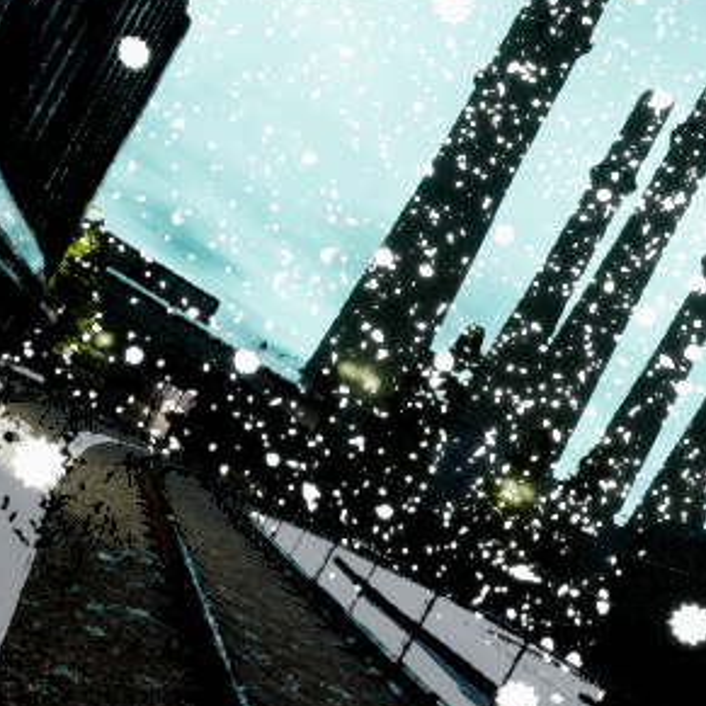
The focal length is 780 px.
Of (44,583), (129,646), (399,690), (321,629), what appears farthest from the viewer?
(321,629)

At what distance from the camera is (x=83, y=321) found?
4707cm

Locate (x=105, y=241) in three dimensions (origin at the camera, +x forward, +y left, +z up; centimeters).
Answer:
(4742, 1481, 615)

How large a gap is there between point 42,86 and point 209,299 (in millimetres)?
52272

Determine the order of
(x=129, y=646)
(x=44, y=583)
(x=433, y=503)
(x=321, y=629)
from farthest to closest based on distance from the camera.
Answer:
(x=433, y=503) → (x=321, y=629) → (x=44, y=583) → (x=129, y=646)

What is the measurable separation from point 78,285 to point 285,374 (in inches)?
591

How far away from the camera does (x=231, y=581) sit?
7.39 m

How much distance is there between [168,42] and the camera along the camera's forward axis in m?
7.05

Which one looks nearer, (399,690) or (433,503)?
(399,690)

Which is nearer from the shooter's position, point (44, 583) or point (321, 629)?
point (44, 583)

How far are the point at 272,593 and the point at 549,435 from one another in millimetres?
54277

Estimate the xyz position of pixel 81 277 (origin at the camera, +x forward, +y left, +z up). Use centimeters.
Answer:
(4544, 1574, 392)

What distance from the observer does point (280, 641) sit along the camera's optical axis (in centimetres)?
573

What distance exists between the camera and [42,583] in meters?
4.10

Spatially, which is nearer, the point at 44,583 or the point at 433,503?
the point at 44,583

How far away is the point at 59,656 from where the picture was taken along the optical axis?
308 cm

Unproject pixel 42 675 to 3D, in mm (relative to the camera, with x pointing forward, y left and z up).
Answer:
(2802, 1229, -1273)

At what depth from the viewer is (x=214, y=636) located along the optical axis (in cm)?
375

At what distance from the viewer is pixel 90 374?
5001cm

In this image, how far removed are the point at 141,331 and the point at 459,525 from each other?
27.9m

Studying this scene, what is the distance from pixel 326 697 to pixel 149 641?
1.54 metres

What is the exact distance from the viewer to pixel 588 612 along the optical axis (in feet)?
168

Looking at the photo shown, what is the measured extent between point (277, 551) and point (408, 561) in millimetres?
40157
